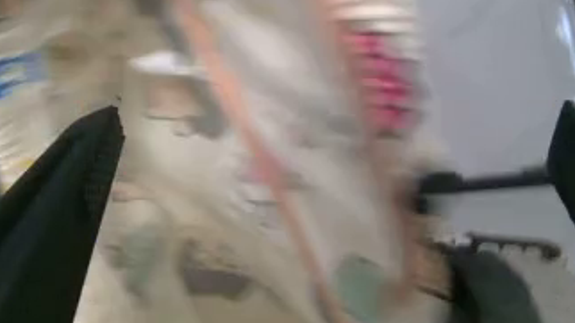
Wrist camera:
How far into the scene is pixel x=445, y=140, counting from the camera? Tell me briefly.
It's roughly 134 centimetres from the lens.
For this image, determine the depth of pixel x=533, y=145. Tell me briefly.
143 centimetres or so.
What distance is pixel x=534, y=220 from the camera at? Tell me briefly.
Roughly 141 centimetres from the viewpoint.
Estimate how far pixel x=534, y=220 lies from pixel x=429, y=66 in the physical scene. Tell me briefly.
46 centimetres
